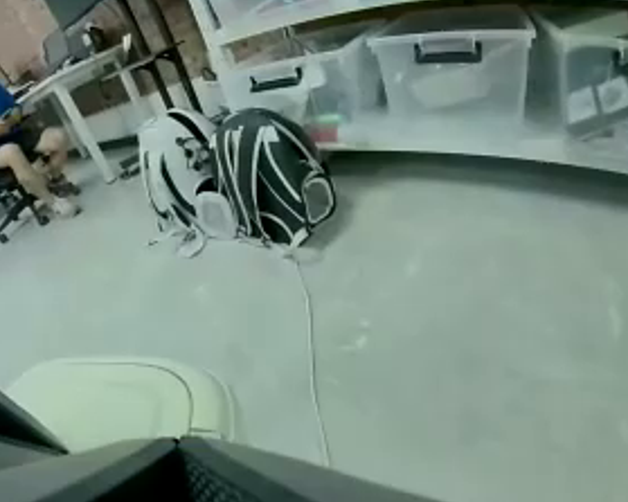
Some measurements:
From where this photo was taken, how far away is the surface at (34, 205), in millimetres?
1732 millimetres, roughly.
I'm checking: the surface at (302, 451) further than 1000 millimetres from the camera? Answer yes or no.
no
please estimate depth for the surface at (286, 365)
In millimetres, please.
Estimated at 753 millimetres.
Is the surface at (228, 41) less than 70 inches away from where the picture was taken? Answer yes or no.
yes
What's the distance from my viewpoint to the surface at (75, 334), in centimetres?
That's 90.2 centimetres.
